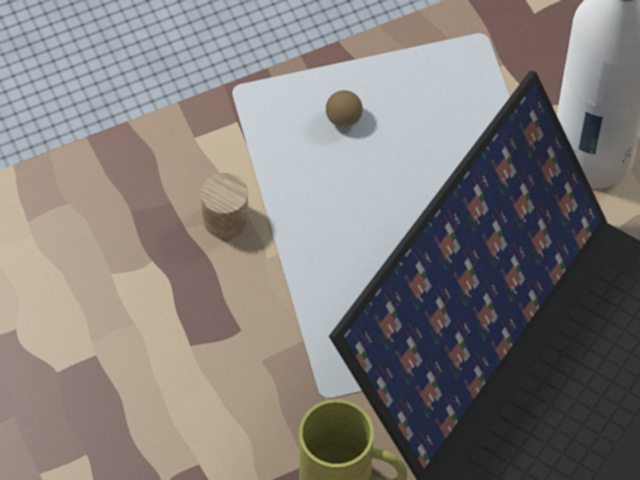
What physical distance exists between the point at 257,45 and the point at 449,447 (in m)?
1.22

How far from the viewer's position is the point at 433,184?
244.4 centimetres

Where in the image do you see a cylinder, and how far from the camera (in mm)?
(225,205), 2370 mm

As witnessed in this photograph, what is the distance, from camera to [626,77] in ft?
7.42

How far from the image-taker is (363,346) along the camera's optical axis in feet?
7.08

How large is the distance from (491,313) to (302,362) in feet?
0.65

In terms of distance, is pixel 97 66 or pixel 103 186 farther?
pixel 97 66

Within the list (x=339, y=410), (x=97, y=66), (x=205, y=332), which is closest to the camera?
(x=339, y=410)

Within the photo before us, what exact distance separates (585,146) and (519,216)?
0.13 meters

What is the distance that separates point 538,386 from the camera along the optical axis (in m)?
2.31

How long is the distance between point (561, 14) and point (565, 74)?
23.9 cm

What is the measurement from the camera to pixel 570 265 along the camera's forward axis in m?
2.38

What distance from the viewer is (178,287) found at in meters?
2.38

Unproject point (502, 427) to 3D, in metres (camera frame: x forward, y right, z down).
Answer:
(2.291, 0.180, 0.185)

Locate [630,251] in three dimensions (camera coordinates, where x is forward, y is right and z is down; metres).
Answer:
(2.392, 0.320, 0.012)

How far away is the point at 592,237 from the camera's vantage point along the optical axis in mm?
2396

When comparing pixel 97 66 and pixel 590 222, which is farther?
pixel 97 66

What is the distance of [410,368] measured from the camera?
7.270 feet

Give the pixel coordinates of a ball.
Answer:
(344,108)
